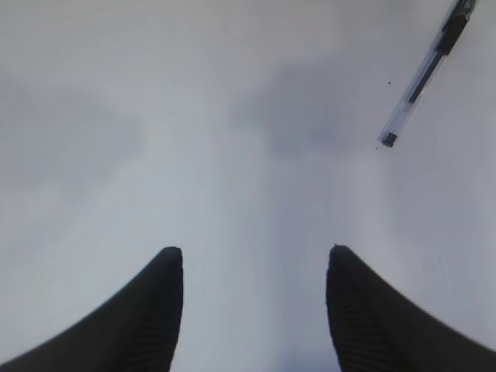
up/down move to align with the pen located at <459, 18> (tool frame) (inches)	up: 3
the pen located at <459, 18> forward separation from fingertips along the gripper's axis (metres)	0.22
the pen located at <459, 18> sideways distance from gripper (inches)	right: 6
